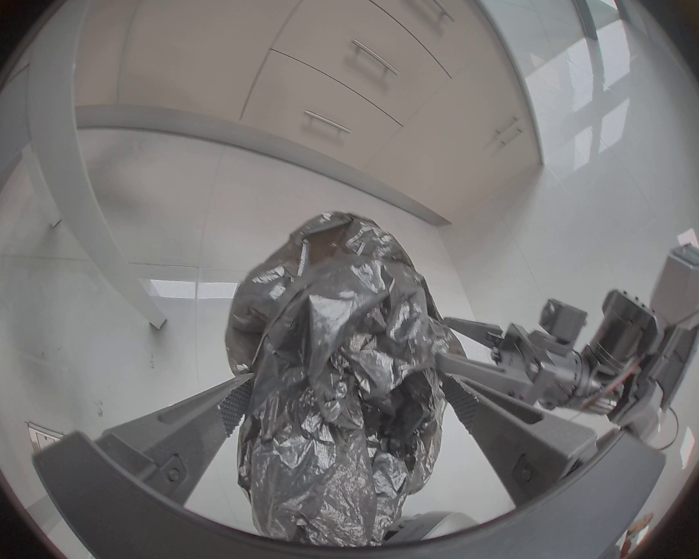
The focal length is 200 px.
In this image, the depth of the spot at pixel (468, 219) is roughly 1090 mm.
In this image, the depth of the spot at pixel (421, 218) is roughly 1162 mm.
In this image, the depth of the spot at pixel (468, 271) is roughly 1091 mm.
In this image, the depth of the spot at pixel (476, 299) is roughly 1044 mm.
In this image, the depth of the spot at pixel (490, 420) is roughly 53 mm.
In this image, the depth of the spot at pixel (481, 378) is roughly 113 mm.
